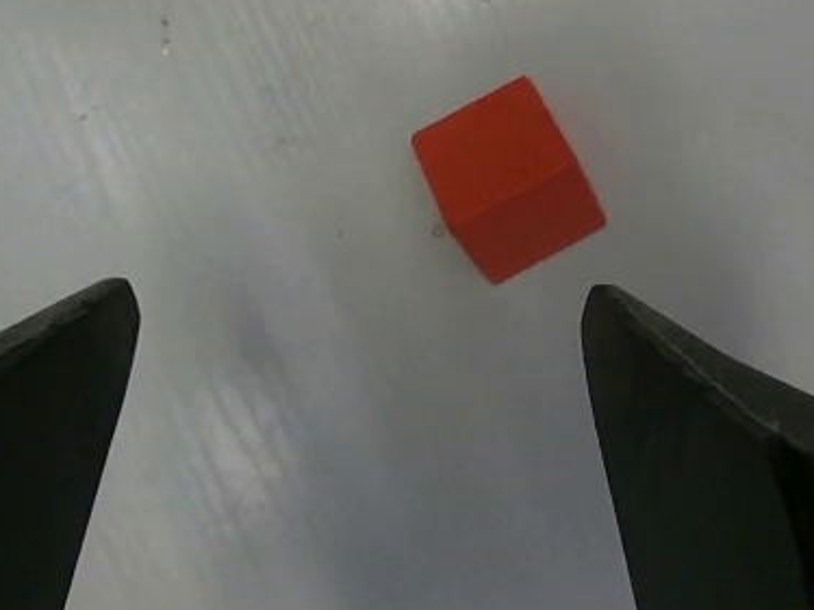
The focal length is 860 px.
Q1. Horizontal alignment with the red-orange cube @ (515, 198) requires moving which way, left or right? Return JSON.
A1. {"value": "right"}

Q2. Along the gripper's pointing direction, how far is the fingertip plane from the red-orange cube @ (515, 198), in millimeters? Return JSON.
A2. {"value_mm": 29}

